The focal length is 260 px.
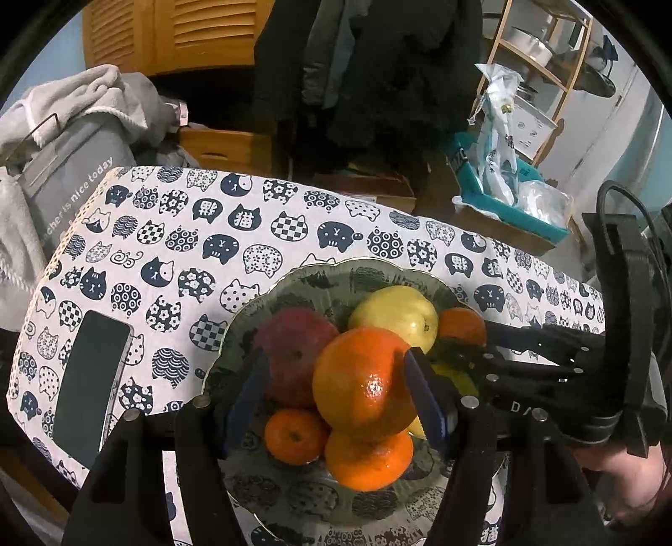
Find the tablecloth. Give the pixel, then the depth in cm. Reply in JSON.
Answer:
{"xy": [294, 219], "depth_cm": 27.8}

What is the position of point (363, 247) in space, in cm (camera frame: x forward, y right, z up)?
(27.9, 3.2, 3.9)

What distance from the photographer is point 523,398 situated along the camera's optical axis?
0.286 feet

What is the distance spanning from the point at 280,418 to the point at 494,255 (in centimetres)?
31.0

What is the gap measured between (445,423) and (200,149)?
0.868 meters

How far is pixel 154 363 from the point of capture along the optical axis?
7.49 inches

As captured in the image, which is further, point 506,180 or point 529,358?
point 506,180

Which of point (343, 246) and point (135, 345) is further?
point (343, 246)

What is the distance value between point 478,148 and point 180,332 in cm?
64.5

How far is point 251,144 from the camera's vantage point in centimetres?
62.6

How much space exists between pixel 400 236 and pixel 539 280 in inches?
9.68

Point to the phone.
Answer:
(90, 387)

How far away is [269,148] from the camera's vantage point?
634mm

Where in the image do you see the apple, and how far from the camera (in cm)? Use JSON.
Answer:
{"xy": [395, 313], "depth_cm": 17.4}

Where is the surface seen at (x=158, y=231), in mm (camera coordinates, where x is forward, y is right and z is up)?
(247, -205, 61)

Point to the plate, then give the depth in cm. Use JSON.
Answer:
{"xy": [235, 336], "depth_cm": 17.7}

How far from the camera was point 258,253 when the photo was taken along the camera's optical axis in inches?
10.31

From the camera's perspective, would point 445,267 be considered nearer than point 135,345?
No

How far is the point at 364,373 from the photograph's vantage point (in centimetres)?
11.7

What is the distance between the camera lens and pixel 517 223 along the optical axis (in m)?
0.459

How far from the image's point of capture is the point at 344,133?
446 mm

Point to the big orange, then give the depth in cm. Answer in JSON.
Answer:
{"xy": [361, 382], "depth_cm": 11.6}
